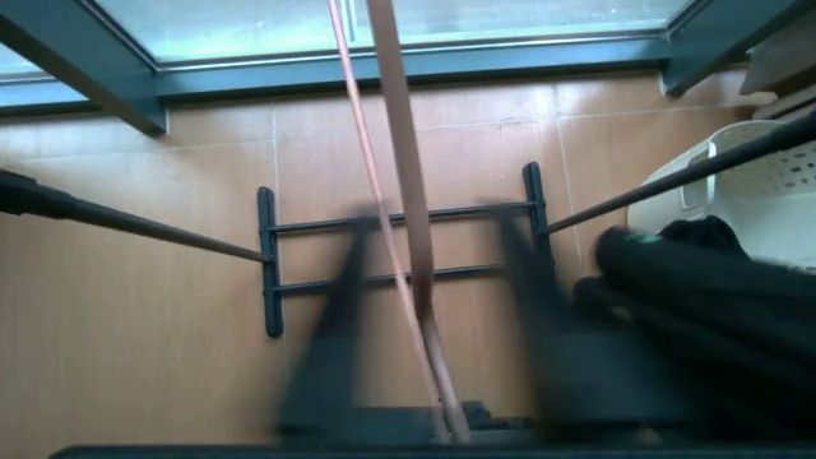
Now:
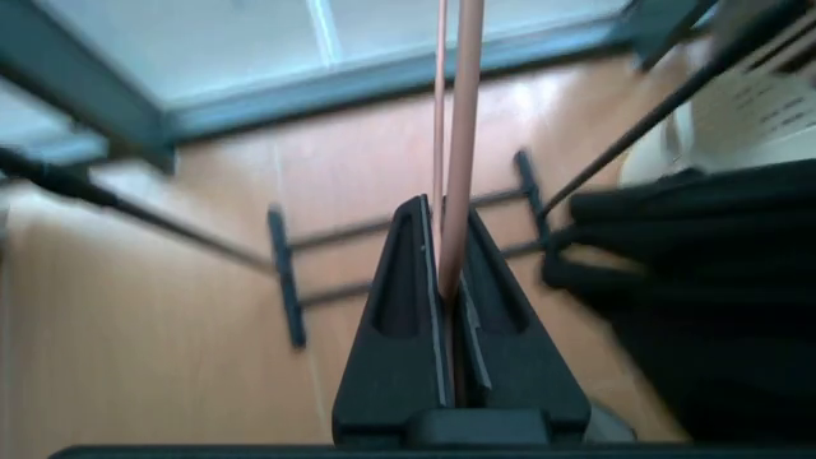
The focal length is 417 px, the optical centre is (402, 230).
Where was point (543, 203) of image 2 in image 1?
[548, 222]
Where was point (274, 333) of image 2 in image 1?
[250, 319]
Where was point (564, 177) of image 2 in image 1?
[571, 200]
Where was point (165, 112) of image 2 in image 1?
[158, 70]
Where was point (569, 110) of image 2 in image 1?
[588, 126]
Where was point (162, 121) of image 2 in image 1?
[154, 79]
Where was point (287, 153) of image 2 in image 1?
[286, 130]
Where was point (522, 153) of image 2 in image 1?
[532, 165]
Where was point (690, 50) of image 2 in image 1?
[726, 82]
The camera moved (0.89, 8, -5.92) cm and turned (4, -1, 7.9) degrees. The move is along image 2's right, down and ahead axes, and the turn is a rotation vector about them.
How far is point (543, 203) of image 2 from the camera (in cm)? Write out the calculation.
In image 1: (548, 222)
Lens distortion: small
Without the rotation = (548, 222) rotated by (-4, 1, -7.9) degrees = (556, 230)
Disparity in y = 230 - 203 = 27 px
Pixels from centre = 230 - 230 = 0 px
Depth = (focal length · move down - pixels from centre · move ahead) / disparity = (417 · 8 - 0 · (-5.92)) / 27 = (3336 - 0) / 27 = 3336 / 27 = 123.6 cm
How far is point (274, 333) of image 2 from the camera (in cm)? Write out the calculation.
In image 1: (250, 319)
Lens distortion: small
Without the rotation = (250, 319) rotated by (-4, 1, -7.9) degrees = (271, 369)
Disparity in y = 369 - 333 = 36 px
Pixels from centre = 369 - 230 = 139 px
Depth = (focal length · move down - pixels from centre · move ahead) / disparity = (417 · 8 - 139 · (-5.92)) / 36 = (3336 - (-822.88)) / 36 = 4158.88 / 36 = 115.5 cm
